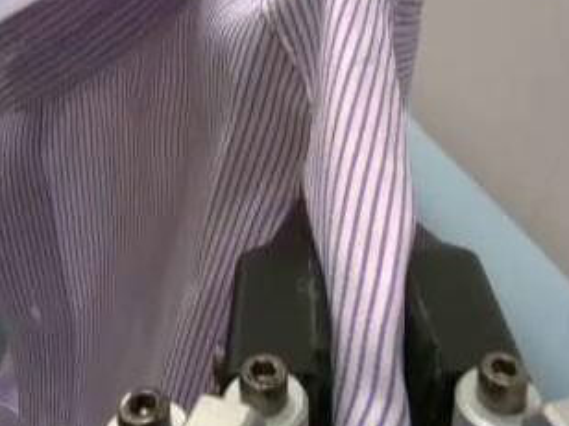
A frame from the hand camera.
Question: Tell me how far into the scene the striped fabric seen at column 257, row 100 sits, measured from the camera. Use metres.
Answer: About 0.145 m

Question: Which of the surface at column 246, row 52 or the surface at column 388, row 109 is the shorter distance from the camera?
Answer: The surface at column 388, row 109

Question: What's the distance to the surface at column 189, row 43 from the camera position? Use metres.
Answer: About 0.162 m

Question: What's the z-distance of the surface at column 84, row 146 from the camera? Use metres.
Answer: About 0.187 m

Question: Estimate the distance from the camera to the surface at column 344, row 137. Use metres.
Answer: About 0.120 m

